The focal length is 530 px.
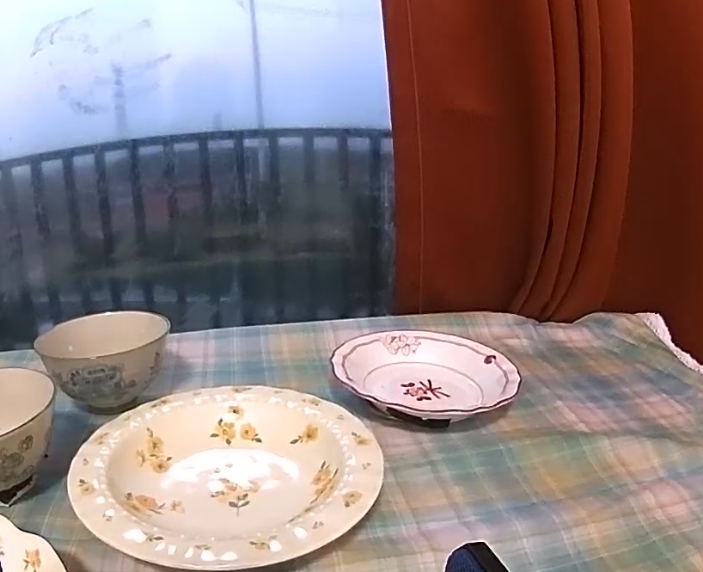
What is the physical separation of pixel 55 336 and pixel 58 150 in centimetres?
37.1

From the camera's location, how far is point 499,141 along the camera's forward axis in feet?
2.00

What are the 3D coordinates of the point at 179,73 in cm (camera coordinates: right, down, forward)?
(-22.2, -31.0, 68.2)

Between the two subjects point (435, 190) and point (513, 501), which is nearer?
point (513, 501)

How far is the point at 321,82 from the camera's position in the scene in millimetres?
729

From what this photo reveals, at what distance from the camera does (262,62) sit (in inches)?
27.72

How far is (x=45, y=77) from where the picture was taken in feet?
2.08

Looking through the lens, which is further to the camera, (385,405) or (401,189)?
(401,189)

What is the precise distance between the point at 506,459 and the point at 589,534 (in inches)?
3.81

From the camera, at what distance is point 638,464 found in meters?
0.38

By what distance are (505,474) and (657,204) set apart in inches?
19.00

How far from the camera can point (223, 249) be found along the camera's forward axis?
0.77 metres

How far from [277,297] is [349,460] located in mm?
503

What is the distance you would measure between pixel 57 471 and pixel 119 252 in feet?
1.52

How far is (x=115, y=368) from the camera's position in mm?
386

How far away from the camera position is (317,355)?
0.56 metres

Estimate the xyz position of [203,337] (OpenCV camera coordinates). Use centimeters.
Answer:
(-16.7, 5.7, 57.9)

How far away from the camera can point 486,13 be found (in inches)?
22.27

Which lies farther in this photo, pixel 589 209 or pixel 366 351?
pixel 589 209

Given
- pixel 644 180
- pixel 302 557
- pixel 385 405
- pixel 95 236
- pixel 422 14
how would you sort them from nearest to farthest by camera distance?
pixel 302 557 → pixel 385 405 → pixel 422 14 → pixel 644 180 → pixel 95 236

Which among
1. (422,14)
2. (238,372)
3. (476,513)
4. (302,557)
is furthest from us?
(422,14)

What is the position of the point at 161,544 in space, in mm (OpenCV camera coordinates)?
(-93, 129, 231)

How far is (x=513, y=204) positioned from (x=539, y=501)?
387 mm
